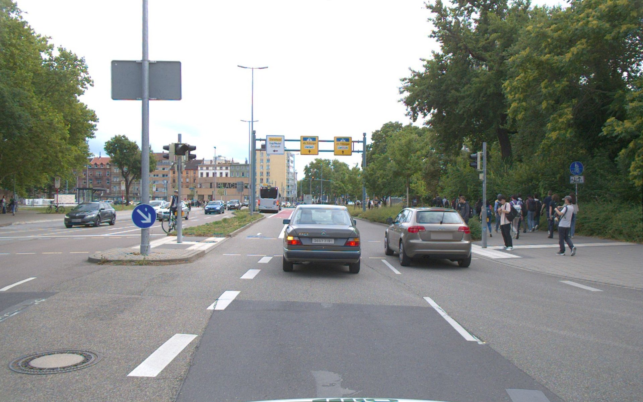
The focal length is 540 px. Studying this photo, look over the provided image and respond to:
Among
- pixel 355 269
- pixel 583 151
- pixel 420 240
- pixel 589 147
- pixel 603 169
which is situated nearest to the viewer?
pixel 355 269

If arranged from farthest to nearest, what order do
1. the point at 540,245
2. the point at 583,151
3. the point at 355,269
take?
the point at 583,151 → the point at 540,245 → the point at 355,269

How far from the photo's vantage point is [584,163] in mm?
29430

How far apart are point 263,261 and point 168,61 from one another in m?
5.43

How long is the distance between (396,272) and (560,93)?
20945 millimetres

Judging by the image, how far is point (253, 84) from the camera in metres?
46.4

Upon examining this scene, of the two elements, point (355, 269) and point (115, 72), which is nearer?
point (355, 269)

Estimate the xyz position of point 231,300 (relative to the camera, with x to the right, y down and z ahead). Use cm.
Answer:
(-143, 147, 808)

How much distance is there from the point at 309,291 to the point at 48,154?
48075mm

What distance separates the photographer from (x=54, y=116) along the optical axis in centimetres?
4070

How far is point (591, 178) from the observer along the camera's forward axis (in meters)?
26.0

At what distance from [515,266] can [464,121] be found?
2511 cm

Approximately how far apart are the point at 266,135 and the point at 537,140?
28759mm

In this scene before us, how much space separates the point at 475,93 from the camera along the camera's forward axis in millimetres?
37041

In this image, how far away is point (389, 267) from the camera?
42.4 ft

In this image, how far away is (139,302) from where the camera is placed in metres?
7.67

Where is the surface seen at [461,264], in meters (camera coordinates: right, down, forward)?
(3.46, 1.64, 13.87)

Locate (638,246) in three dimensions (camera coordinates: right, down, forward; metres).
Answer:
(10.08, 1.49, 17.48)

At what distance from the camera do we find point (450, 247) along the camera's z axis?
41.2 ft

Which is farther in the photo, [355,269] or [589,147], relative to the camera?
[589,147]

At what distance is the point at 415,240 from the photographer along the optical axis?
12.8 m

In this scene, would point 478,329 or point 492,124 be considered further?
point 492,124

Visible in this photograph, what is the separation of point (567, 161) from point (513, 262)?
18196mm
